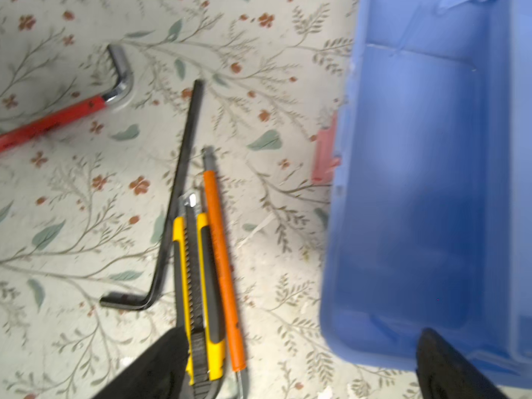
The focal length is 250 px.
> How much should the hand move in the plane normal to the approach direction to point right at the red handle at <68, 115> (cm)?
left 20.9 centimeters, then up 4.8 centimeters
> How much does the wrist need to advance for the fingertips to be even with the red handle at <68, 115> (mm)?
177 millimeters
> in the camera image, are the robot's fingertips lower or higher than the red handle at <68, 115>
lower
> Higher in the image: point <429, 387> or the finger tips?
the finger tips
